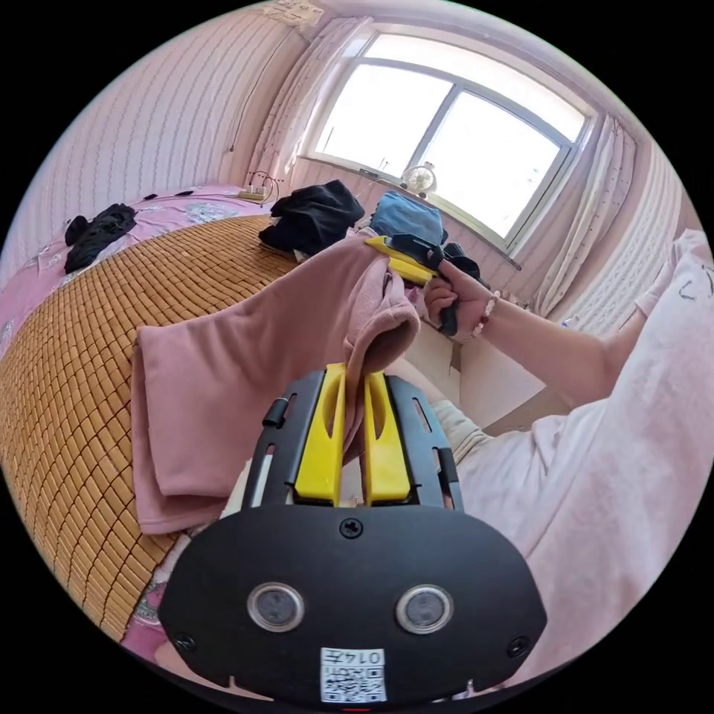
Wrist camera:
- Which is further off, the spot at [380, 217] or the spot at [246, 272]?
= spot at [380, 217]
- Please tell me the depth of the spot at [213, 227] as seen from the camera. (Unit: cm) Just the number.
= 60.6
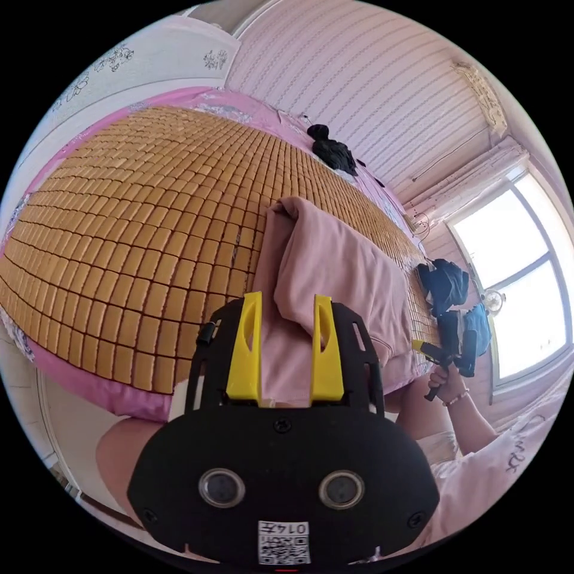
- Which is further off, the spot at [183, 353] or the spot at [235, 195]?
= spot at [235, 195]
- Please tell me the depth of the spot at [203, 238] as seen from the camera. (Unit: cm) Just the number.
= 21.6
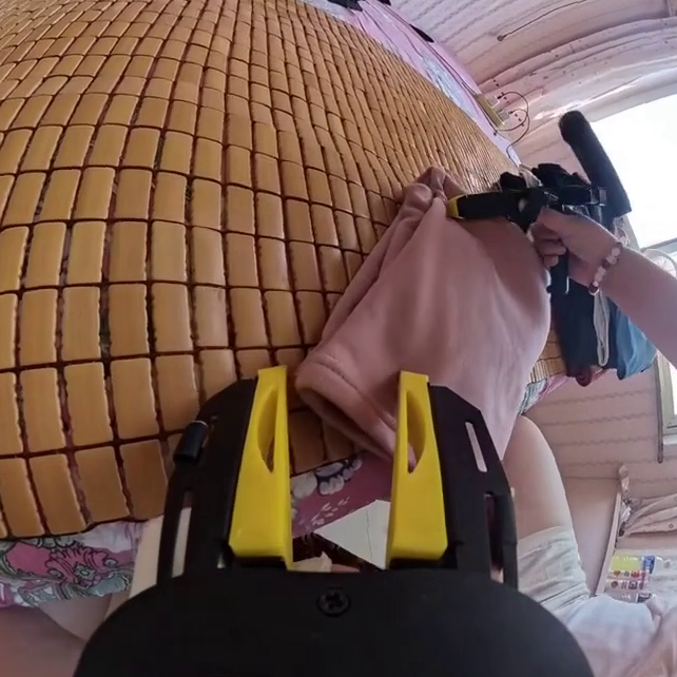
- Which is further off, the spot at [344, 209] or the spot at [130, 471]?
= spot at [344, 209]
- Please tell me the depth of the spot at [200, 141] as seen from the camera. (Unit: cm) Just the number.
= 17.1
